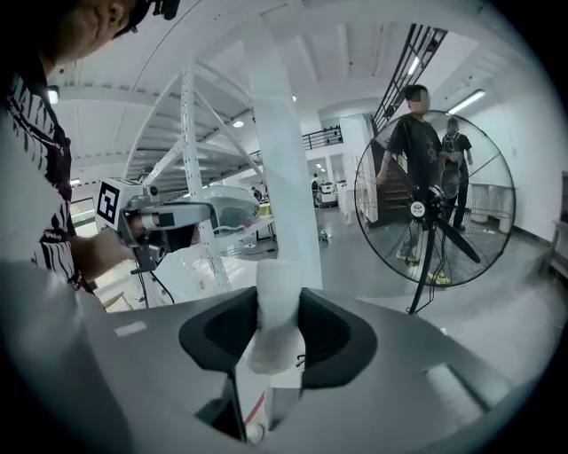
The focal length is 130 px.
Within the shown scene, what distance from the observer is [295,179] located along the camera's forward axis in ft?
2.394

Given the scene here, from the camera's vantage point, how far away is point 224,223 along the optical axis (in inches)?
23.07

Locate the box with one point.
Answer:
(256, 399)

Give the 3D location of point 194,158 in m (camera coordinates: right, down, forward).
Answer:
(-0.302, -0.226, 0.383)

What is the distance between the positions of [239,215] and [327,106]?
6682 millimetres

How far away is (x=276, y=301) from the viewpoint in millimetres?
84

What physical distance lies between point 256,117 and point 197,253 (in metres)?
0.818

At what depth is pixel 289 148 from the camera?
68.8cm

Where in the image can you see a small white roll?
(277, 310)

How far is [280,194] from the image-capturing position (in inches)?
30.12

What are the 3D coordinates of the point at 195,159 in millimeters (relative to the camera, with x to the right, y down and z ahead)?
(-302, -225, 387)

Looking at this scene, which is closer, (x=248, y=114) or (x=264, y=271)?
(x=264, y=271)

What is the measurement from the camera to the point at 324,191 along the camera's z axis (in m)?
5.107

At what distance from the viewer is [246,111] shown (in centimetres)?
81.1

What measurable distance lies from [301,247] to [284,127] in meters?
0.729

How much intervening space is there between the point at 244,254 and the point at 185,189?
1544mm

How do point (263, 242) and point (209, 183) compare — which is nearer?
point (209, 183)

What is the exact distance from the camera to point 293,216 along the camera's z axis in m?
0.783

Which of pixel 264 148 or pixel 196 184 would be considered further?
pixel 264 148
